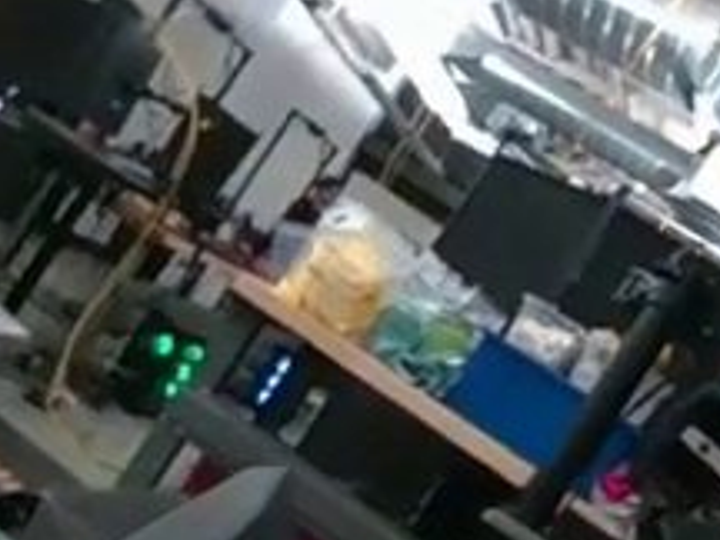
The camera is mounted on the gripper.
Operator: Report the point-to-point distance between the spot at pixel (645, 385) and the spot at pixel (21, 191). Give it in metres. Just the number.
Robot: 4.19
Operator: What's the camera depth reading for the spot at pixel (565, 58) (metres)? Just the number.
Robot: 5.10
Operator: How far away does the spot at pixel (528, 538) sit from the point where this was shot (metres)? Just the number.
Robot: 1.32
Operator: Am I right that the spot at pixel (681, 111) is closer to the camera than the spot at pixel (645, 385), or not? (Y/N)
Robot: N
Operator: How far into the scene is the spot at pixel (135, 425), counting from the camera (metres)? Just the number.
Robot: 5.18
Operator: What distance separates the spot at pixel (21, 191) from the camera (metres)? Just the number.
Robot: 5.09
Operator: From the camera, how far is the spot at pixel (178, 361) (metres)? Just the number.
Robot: 5.22
